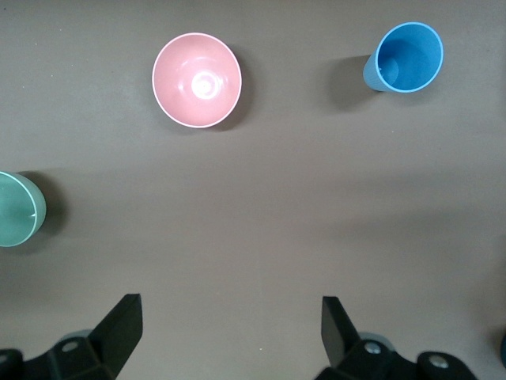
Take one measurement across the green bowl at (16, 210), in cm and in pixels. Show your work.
Actual size ≈ 11.8 cm
Edges: (23, 176), (23, 242)
Size in the image = 242 − 176 = 66 px
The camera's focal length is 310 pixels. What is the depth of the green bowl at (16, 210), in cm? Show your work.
Depth = focal length × actual size / size in the image = 310 × 11.8 / 66 = 55.4 cm
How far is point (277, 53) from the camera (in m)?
0.485
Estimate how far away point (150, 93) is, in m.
0.512
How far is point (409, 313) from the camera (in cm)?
56.2
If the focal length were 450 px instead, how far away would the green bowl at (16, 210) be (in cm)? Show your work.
Depth = focal length × actual size / size in the image = 450 × 11.8 / 66 = 80.5 cm
